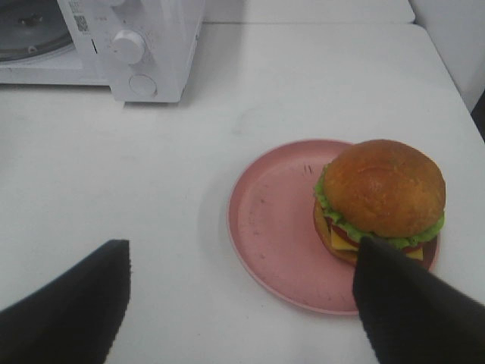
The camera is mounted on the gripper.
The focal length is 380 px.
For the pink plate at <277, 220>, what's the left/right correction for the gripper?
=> For the pink plate at <277, 220>: 1.7 in right.
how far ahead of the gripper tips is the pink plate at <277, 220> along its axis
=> 10.1 in more.
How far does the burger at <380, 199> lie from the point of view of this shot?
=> Looks like 12.3 in.
